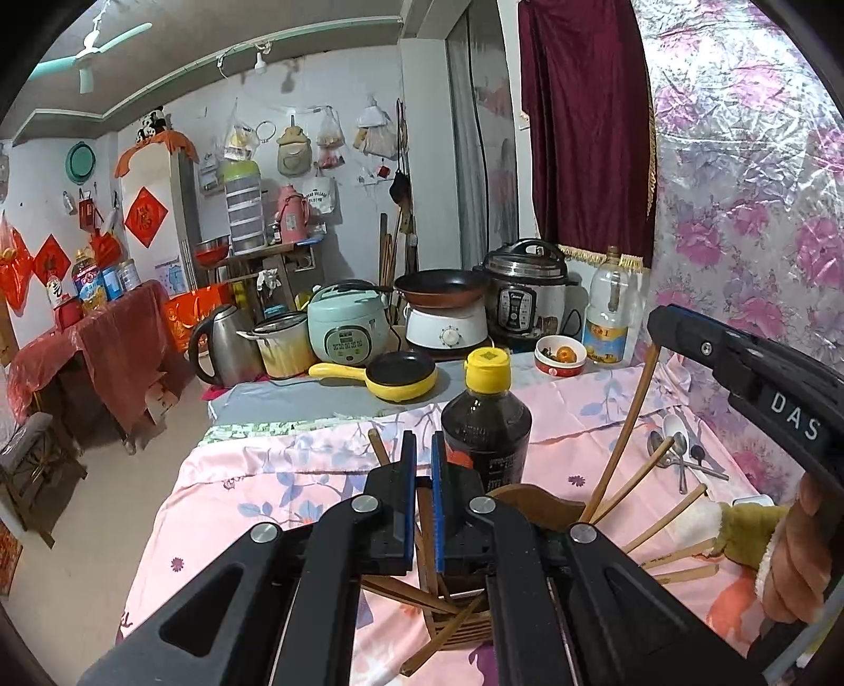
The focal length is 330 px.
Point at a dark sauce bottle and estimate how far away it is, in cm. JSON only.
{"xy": [487, 423], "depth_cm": 24.1}
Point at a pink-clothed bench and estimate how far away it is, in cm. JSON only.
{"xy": [252, 491], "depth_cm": 43.8}
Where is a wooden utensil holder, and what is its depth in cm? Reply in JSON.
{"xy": [473, 633], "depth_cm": 21.2}
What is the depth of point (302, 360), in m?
0.819
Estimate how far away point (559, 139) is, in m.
0.760
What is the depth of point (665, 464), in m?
0.406
